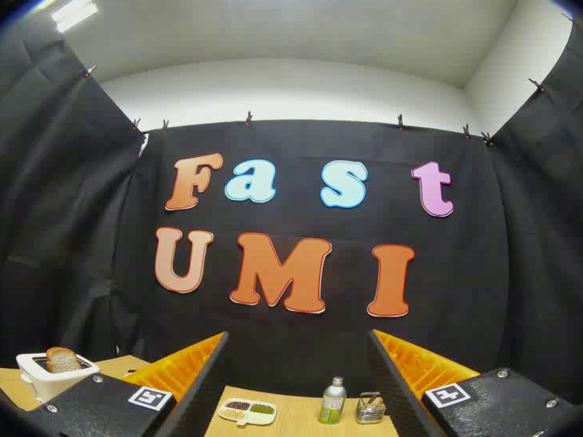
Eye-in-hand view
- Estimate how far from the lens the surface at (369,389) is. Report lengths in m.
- 0.720 m
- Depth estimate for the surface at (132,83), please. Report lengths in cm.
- 273.1 cm
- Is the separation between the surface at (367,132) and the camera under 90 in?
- Yep
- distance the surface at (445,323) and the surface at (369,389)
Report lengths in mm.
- 403 mm
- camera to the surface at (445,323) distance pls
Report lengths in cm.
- 77.5 cm
